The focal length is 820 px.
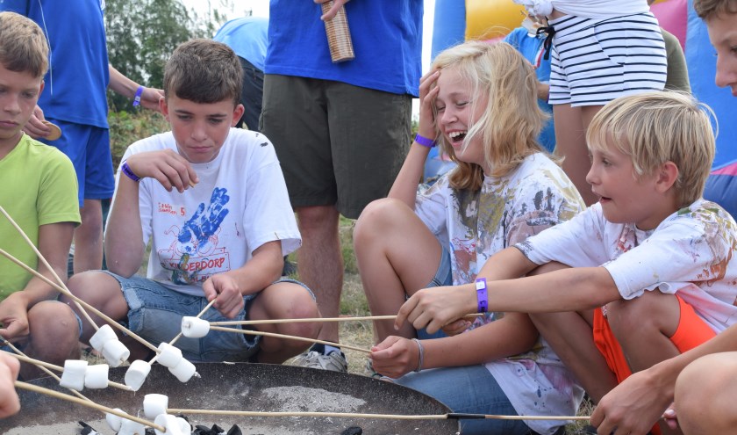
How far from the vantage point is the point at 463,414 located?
2.10 metres

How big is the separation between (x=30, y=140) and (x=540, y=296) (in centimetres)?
190

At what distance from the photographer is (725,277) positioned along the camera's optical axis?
2275 mm

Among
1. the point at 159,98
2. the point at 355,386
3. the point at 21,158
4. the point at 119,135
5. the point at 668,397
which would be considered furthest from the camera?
the point at 119,135

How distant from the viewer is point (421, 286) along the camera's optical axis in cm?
297

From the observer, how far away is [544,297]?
7.61 ft

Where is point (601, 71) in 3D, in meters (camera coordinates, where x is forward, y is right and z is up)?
(3.37, 0.95, 0.60)

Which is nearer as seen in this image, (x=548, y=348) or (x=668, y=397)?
(x=668, y=397)

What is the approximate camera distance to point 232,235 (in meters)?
3.06

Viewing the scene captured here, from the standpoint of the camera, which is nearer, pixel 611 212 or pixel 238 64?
pixel 611 212

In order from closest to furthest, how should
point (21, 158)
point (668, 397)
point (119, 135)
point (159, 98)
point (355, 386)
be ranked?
point (668, 397) < point (355, 386) < point (21, 158) < point (159, 98) < point (119, 135)

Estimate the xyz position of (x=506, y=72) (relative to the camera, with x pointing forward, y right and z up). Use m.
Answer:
(2.94, 0.49, 0.52)

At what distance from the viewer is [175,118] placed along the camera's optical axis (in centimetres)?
300

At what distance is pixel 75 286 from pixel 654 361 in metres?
1.88

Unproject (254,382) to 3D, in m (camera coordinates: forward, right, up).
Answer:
(2.56, -0.36, -0.51)

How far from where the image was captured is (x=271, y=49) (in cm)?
371

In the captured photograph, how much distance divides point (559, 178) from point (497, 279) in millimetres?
459

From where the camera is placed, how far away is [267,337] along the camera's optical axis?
2.95m

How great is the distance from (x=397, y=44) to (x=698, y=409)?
85.6 inches

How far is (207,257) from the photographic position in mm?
3004

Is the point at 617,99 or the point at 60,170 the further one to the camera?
the point at 60,170

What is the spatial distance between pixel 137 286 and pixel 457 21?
378 cm

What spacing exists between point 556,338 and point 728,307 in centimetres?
51
